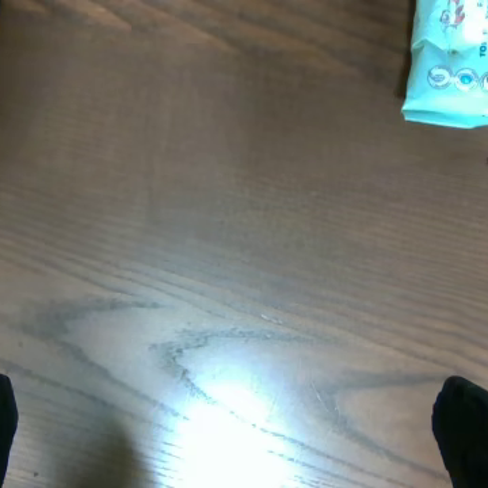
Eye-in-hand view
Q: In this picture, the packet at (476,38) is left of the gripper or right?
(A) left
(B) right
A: B
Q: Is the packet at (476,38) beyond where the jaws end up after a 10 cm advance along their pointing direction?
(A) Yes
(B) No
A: A
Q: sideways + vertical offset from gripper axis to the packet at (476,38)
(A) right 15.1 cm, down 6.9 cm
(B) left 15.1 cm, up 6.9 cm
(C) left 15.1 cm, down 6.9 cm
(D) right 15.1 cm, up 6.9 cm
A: D
